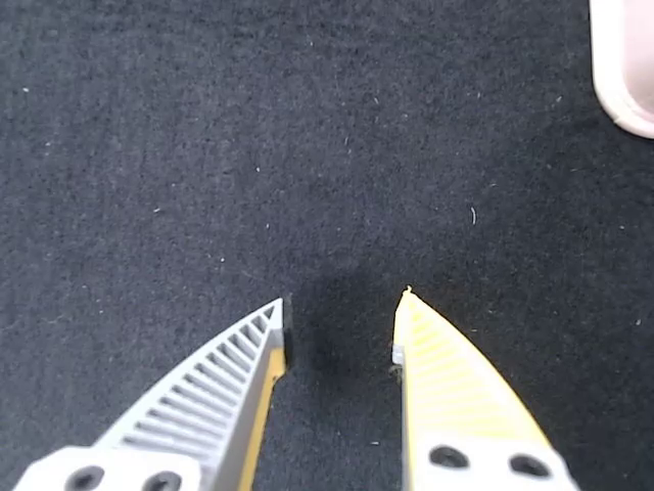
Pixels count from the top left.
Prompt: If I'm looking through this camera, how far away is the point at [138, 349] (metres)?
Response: 0.146 m

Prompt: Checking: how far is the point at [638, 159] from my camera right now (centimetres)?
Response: 14.2 cm

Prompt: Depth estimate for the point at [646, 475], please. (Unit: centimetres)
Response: 13.6 cm

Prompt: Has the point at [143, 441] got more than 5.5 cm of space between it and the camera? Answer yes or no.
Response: yes

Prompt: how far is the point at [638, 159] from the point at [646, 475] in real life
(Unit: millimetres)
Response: 95 mm

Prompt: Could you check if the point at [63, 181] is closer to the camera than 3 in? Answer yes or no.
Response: no

